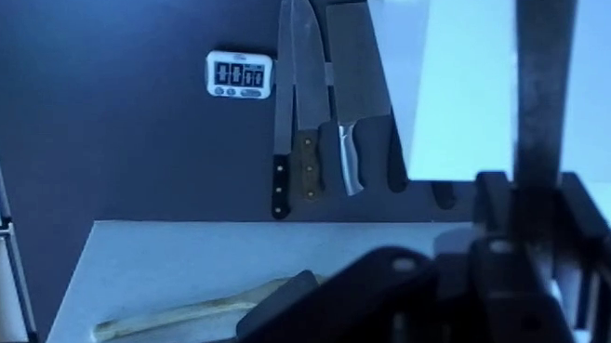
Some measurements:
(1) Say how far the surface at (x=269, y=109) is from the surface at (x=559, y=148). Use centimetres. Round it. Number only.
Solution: 86
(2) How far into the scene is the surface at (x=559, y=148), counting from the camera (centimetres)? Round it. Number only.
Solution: 14
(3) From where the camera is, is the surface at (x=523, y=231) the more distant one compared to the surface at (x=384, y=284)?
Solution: Yes
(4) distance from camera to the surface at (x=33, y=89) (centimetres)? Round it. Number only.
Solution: 101
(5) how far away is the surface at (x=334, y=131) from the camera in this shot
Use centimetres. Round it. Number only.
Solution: 99
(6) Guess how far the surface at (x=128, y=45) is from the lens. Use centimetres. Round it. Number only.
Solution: 95
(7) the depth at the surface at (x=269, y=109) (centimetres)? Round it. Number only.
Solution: 98
